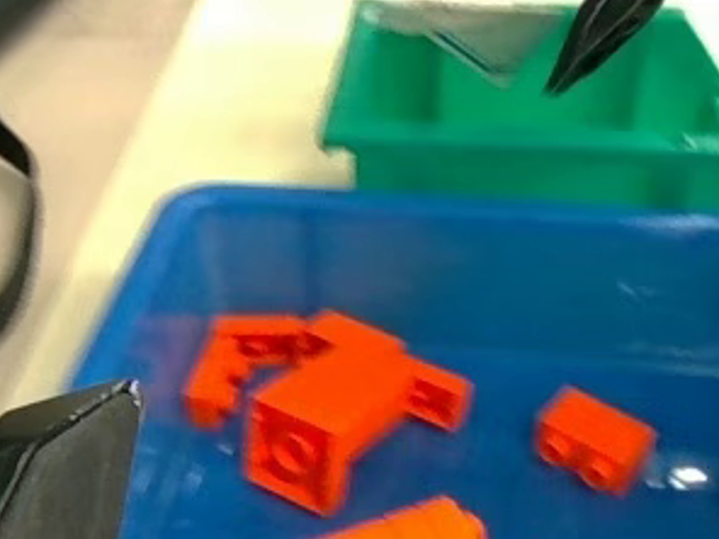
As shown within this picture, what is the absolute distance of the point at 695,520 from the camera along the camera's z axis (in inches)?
10.45

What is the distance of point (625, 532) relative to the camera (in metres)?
0.26

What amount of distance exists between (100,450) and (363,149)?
0.23m

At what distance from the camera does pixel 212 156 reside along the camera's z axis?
0.44 meters

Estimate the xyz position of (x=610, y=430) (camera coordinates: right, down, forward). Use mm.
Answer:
(74, 47, 276)

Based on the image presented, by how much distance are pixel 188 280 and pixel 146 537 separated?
8.1cm

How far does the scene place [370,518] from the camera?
10.58 inches

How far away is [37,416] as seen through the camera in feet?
0.28

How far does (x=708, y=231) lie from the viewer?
299mm

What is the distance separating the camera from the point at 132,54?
0.53 metres

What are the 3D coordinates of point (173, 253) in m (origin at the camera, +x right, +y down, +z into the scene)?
(-0.055, -0.004, 0.291)

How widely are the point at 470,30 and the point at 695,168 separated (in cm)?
12.1

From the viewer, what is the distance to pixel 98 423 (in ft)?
0.29

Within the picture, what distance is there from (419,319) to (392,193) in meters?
0.04

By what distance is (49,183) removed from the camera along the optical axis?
424 mm

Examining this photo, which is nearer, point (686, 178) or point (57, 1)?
point (686, 178)

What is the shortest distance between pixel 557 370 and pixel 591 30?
0.409ft

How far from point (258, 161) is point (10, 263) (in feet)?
0.39

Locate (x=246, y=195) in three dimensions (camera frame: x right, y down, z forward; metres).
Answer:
(-0.036, -0.023, 0.311)
